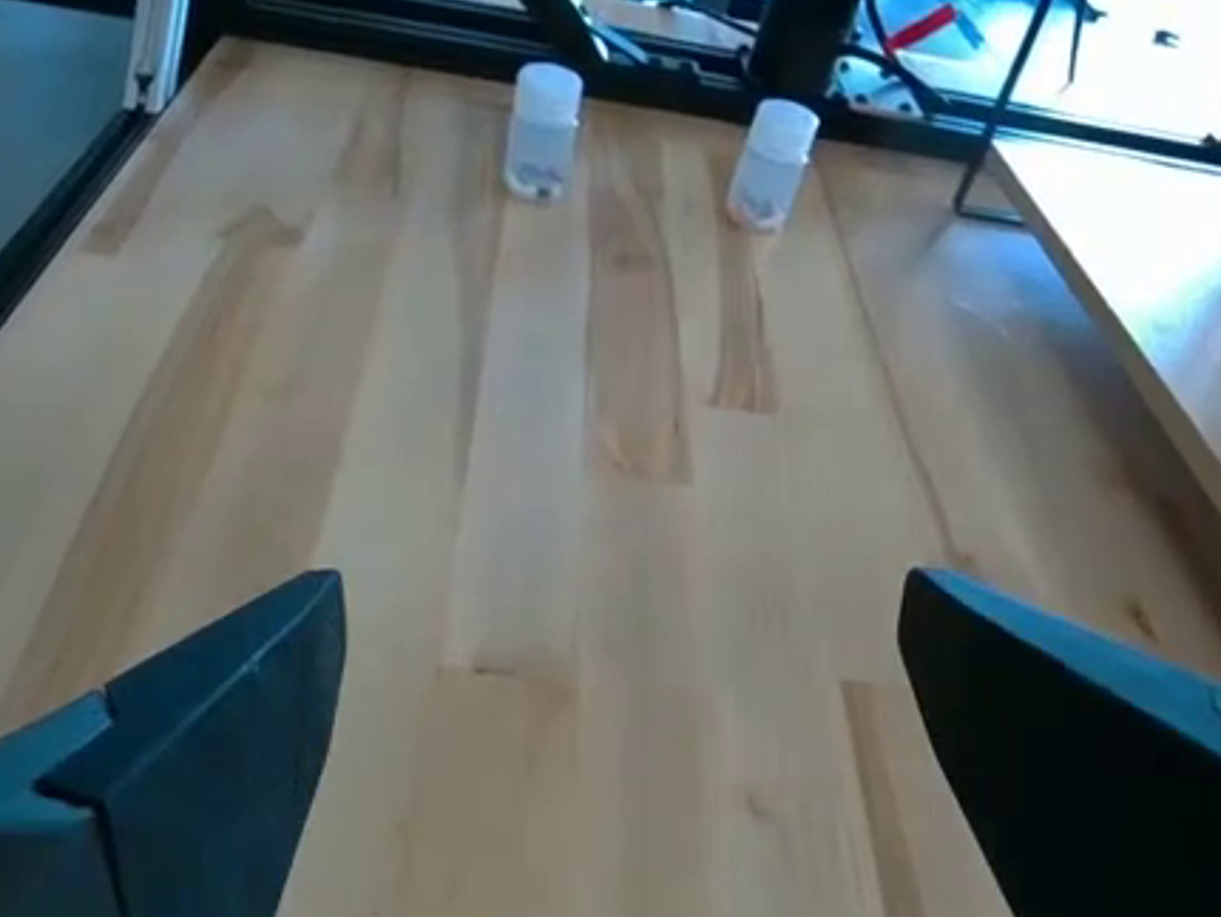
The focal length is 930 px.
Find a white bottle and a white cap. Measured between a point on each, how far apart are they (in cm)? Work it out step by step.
White bottle: pixel (782, 132), depth ≈ 47.0 cm
White cap: pixel (549, 86), depth ≈ 45.2 cm
Gap in the image plane ≈ 11.9 cm
Depth gap = 47.0 − 45.2 = 1.8 cm
Straight-line distance = √(gap in the image plane² + depth gap²) = √(11.9² + 1.8²) = 12.0 cm
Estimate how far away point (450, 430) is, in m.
0.358
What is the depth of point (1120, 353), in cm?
40.5
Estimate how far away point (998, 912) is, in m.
0.256
